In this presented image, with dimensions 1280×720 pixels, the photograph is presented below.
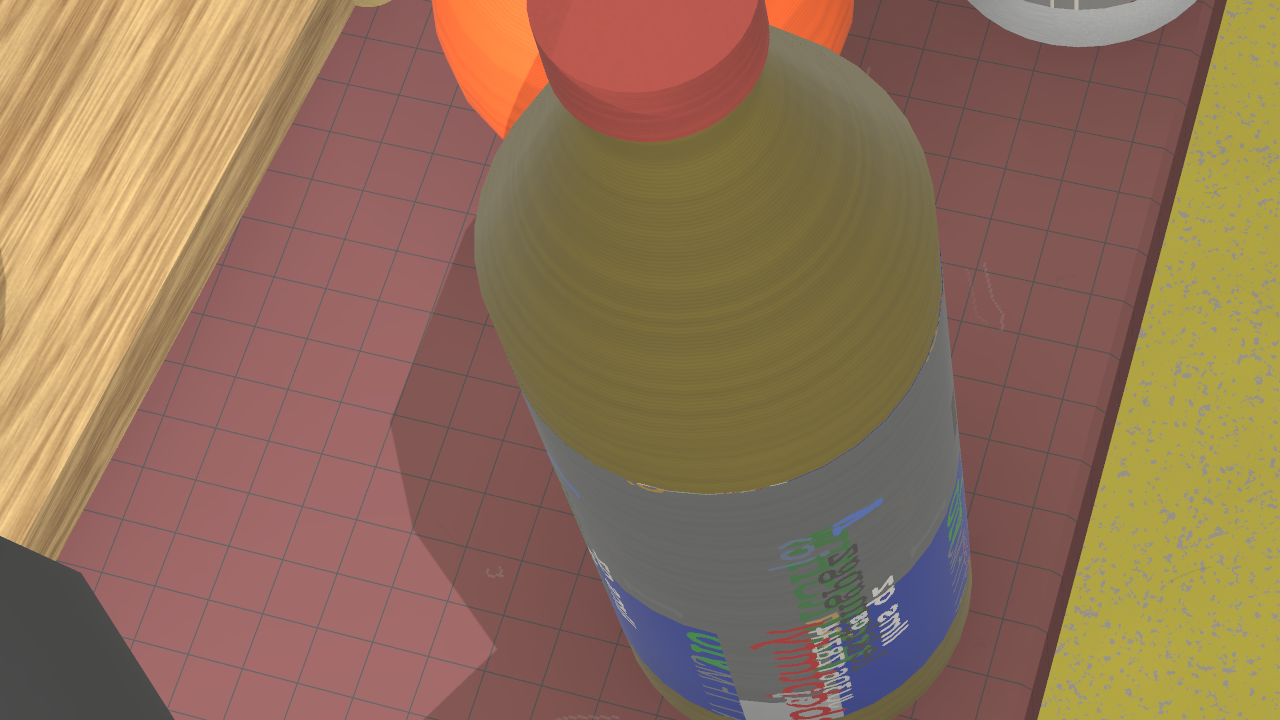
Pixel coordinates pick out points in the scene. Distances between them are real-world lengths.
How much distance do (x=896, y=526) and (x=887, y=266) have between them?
7.3cm

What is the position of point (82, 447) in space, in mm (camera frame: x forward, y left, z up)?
(591, 111, -17)

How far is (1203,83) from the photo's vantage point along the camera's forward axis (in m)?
0.633

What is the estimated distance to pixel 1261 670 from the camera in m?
1.275

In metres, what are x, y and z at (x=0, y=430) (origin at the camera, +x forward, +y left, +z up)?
(0.591, 0.127, -0.014)

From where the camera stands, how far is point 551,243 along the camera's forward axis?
0.413 metres

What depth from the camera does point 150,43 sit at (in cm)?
62.4

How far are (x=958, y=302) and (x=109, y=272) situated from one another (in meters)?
0.171

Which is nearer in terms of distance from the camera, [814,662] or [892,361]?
[892,361]

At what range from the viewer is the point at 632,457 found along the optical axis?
0.436m

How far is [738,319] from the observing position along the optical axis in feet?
1.346

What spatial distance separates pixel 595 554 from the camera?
508 mm

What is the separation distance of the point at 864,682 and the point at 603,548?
67mm

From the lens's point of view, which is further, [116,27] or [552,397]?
[116,27]

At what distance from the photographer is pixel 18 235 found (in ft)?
1.998

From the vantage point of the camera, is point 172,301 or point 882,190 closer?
point 882,190

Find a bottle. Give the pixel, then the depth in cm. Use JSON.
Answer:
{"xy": [736, 354], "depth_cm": 41.4}

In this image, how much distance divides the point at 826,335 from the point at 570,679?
172 millimetres
